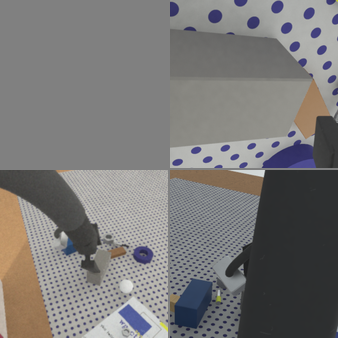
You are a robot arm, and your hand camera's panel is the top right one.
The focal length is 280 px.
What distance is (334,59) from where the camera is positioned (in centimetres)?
22.2

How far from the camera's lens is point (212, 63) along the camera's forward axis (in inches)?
5.42

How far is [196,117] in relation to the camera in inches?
5.39

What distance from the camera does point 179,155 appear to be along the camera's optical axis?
0.221 m

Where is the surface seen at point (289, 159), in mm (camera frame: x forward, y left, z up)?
(260, -33, -69)

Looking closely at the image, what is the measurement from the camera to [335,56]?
220 mm

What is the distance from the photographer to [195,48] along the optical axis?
14.6 centimetres

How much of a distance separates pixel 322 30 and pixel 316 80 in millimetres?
45

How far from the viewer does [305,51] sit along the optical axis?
8.06 inches

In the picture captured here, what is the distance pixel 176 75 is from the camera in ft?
0.396

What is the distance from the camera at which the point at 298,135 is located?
0.265m

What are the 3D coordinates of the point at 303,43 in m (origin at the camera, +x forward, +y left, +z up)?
(0.200, -0.035, 0.029)

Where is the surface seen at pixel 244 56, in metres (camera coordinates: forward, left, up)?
(0.153, 0.005, 0.015)
